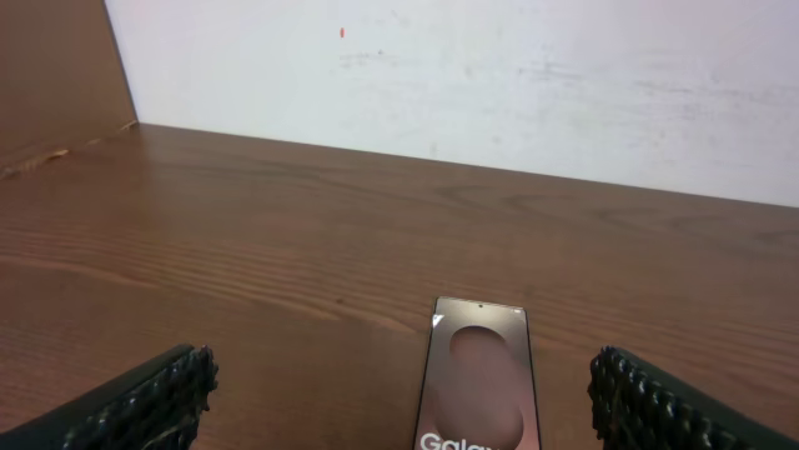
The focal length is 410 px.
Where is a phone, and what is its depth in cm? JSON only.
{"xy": [478, 411], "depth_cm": 25.7}
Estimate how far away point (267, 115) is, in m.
0.616
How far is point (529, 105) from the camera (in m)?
0.541
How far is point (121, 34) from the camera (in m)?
0.592
